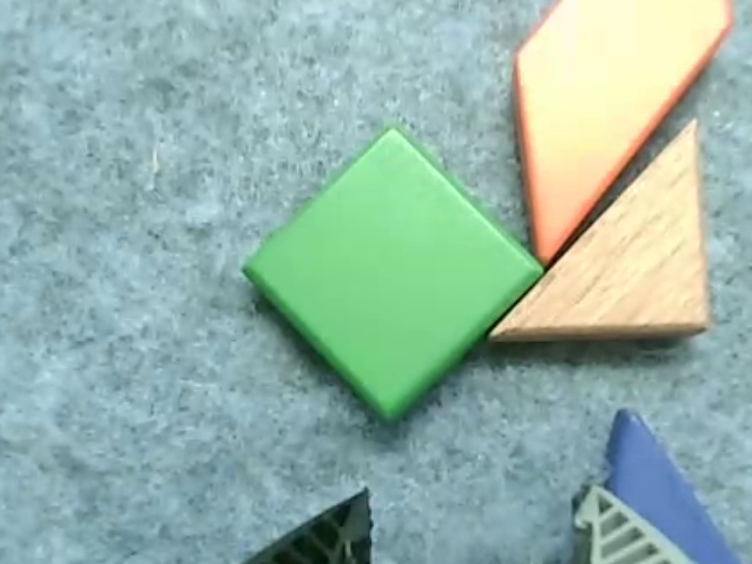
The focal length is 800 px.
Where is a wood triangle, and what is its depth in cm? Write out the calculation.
Pixel: (632, 267)
Opposite edges: (591, 227), (700, 332)
Span in pixels = sqrt((700 - 591)^2 + (332 - 227)^2) = 151 px
Physical span: about 2.4 cm
Distance = focal length * physical span / span in pixels = 800 * 2.4 / 151 = 12.7 cm
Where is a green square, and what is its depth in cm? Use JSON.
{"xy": [392, 271], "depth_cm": 12.8}
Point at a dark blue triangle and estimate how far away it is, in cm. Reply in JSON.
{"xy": [642, 458], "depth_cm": 12.5}
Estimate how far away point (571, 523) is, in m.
0.13
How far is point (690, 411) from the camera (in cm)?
13.4
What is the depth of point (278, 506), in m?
0.14
